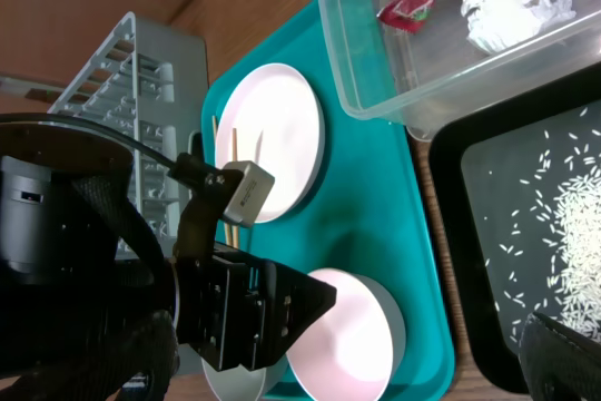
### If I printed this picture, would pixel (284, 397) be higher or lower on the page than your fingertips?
Lower.

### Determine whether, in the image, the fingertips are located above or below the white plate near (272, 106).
Below.

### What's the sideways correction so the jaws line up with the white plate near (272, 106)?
9.3 centimetres to the left.

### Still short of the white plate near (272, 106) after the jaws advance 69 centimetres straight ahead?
Nope.

